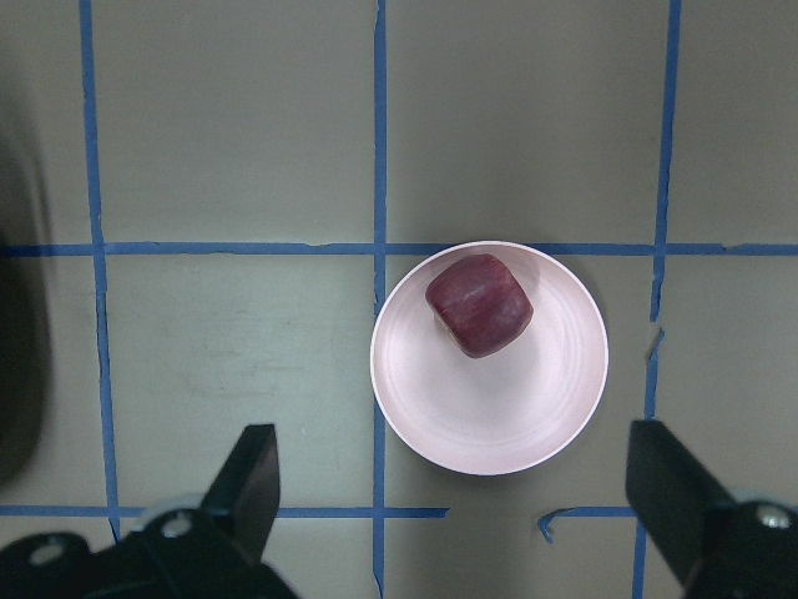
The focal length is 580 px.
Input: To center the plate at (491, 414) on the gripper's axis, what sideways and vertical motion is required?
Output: It's 0.053 m right and 0.135 m down.
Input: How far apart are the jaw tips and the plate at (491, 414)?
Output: That's about 0.363 m.
